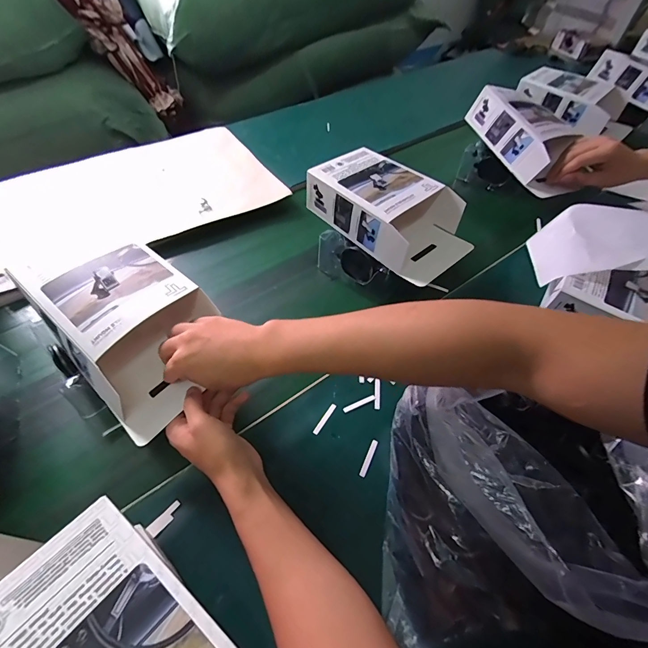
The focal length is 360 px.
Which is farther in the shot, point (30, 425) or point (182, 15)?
point (182, 15)

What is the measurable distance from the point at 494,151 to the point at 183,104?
4.200ft

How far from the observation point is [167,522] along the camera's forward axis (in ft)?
1.228

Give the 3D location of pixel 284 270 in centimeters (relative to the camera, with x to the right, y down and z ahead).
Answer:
(-6.8, -9.3, 62.0)

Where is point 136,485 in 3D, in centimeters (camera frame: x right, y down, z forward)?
(-21.0, 18.1, 40.2)

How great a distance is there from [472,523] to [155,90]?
1628 mm

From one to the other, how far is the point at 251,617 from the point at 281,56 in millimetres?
1937

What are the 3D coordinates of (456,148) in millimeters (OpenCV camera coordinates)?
(297, -392, 802)

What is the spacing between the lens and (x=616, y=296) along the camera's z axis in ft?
1.627

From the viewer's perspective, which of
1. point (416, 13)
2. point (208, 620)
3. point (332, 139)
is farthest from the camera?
point (416, 13)

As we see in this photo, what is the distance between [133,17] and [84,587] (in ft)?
5.877

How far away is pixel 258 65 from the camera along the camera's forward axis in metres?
1.566

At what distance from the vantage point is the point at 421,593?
0.331 m

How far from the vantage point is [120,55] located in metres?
1.227

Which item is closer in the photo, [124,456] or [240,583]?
[240,583]

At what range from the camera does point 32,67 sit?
112.7 centimetres

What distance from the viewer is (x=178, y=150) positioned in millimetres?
831

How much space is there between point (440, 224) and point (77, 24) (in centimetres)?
130.7

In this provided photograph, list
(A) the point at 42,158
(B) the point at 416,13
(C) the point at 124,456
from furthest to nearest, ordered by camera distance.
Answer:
(B) the point at 416,13 > (A) the point at 42,158 > (C) the point at 124,456

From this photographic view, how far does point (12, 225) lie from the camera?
0.653 meters

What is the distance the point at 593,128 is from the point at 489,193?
318 mm

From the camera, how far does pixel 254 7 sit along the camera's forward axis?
136.0cm
